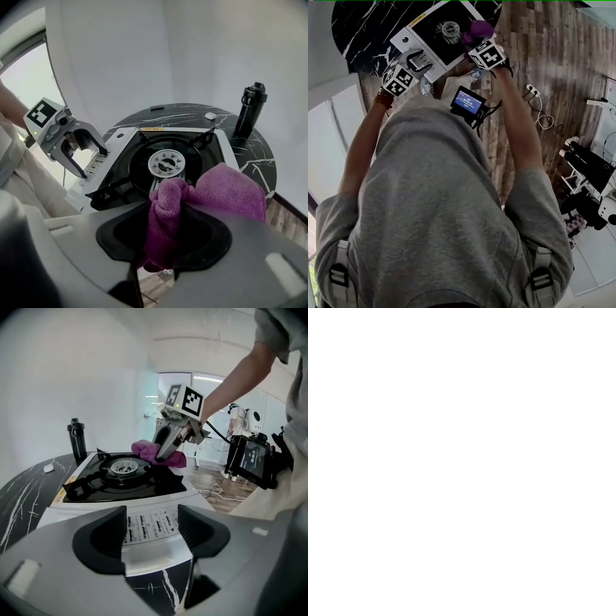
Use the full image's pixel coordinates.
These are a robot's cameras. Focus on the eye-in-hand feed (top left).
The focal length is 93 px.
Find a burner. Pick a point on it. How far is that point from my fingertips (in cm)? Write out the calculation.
Where the fingertips would meet: pixel (157, 199), depth: about 10.7 cm
Burner: pixel (166, 163), depth: about 17.8 cm
Ahead = object depth - fingertip depth = 17.8 - 10.7 = 7.1 cm
Right of the fingertips: about 1.2 cm
Down from the fingertips: about -3.7 cm
Distance = sqrt(ahead^2 + right^2 + down^2) = sqrt(7.1^2 + 1.2^2 + (-3.7)^2) = 8.1 cm
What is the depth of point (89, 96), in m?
0.513
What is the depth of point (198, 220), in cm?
6.8
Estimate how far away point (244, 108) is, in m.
0.266
